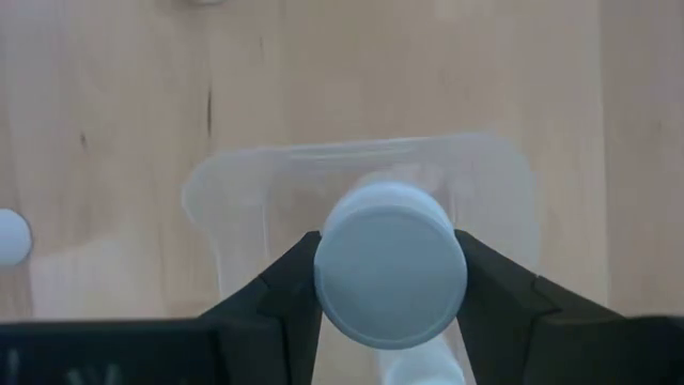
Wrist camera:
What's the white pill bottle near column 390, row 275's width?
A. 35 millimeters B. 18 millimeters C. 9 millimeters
A.
